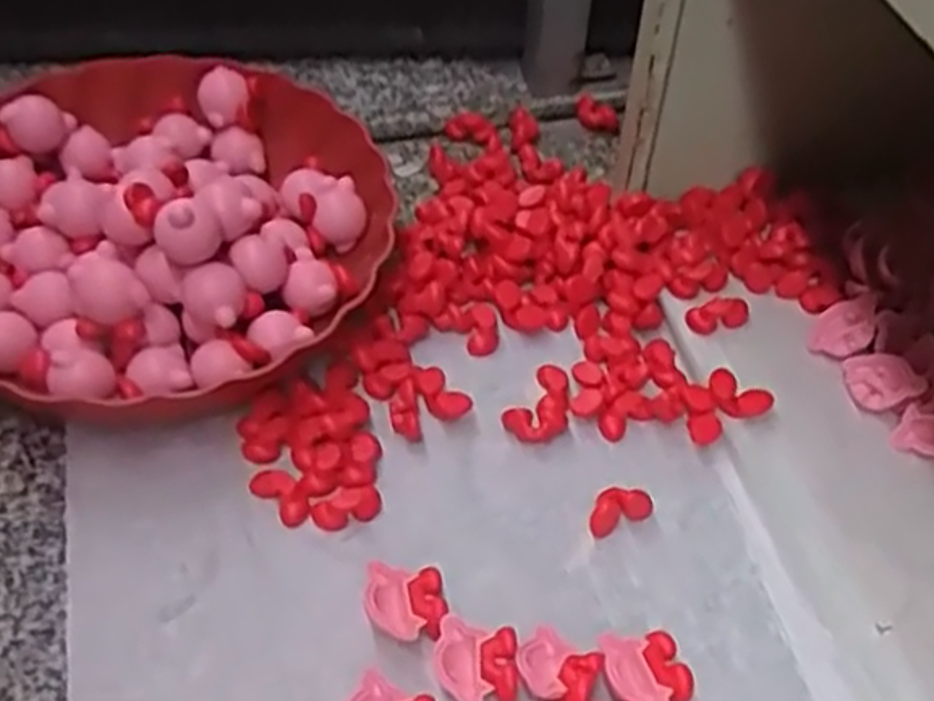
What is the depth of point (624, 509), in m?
0.462
